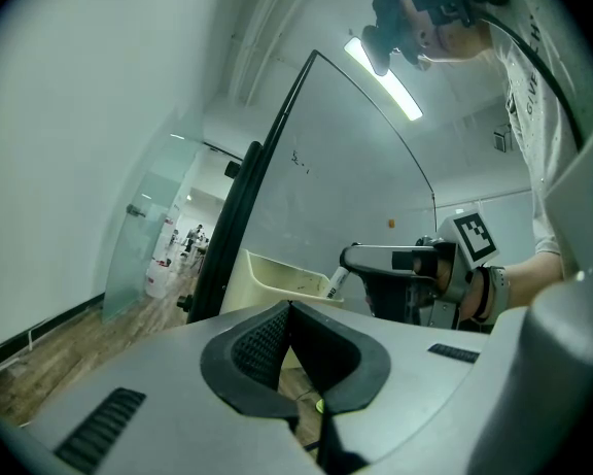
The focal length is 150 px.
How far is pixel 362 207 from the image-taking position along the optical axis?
395mm

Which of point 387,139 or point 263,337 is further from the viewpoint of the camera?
point 387,139

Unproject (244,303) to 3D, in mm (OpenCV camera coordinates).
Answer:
(-48, 63, 137)

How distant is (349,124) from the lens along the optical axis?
0.397 meters

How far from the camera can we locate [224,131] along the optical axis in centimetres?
201.9

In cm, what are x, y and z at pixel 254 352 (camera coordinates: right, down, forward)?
(-2.2, 6.3, 7.2)

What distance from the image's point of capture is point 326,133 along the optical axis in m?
0.330

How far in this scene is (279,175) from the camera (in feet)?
0.823

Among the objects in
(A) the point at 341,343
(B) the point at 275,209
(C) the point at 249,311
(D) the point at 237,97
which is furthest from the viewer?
(D) the point at 237,97

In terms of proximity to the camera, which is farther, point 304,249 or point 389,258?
point 304,249

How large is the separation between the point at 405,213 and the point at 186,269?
356.7 cm

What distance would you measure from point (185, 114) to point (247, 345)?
2.379 metres

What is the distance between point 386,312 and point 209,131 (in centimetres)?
283.9

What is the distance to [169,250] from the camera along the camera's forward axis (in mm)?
2217

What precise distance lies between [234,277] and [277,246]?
83 millimetres

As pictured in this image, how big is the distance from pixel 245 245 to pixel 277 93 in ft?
9.519

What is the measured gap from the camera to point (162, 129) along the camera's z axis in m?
1.073

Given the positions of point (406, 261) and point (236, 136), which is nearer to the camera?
point (406, 261)

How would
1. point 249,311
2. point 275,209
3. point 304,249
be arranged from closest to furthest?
point 249,311 < point 275,209 < point 304,249

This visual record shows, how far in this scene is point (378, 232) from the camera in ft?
1.439

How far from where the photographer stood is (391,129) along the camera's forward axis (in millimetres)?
630

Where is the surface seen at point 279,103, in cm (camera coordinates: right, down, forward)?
(-27.1, -228.3, 211.0)

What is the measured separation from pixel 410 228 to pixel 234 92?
9.753 feet
